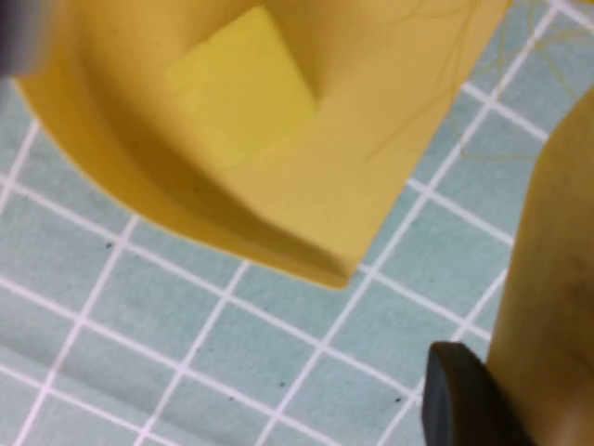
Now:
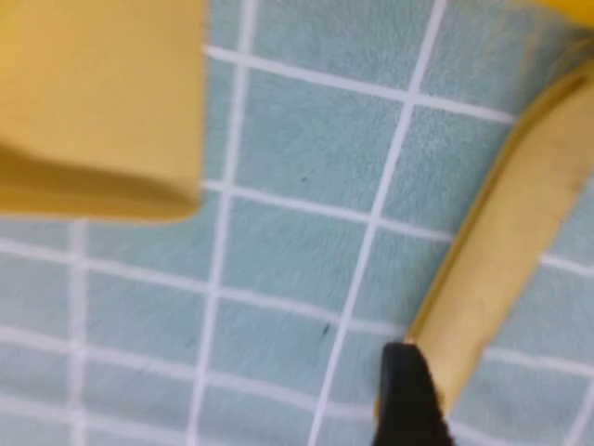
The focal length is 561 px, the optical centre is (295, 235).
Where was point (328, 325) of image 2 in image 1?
[400, 396]
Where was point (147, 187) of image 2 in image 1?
[314, 255]
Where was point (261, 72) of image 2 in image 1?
[436, 203]
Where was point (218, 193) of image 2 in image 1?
[364, 275]
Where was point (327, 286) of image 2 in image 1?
[410, 365]
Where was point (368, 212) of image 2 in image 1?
[464, 317]
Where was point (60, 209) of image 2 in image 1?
[239, 253]
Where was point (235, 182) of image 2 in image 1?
[380, 270]
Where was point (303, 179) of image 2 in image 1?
[430, 282]
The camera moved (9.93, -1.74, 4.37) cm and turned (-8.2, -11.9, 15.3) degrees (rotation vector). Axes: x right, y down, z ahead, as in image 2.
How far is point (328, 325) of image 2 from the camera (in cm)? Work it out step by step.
In image 1: (400, 396)
Lens distortion: small
Without the rotation = (400, 396) rotated by (8.2, 11.9, -15.3) degrees = (552, 270)
Shift in x = 552 - 328 = 224 px
Pixels from centre = 552 - 295 = 257 px
Depth = (focal length * move right - pixels from centre * move ahead) / shift = (561 * 9.93 - 257 * 4.37) / 224 = (5570.73 - 1123.09) / 224 = 4447.64 / 224 = 19.9 cm
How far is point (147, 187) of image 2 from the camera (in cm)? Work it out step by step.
In image 1: (314, 255)
Lens distortion: small
Without the rotation = (314, 255) rotated by (8.2, 11.9, -15.3) degrees = (426, 153)
Shift in x = 426 - 147 = 279 px
Pixels from centre = 426 - 295 = 131 px
Depth = (focal length * move right - pixels from centre * move ahead) / shift = (561 * 9.93 - 131 * 4.37) / 279 = (5570.73 - 572.47) / 279 = 4998.26 / 279 = 17.9 cm
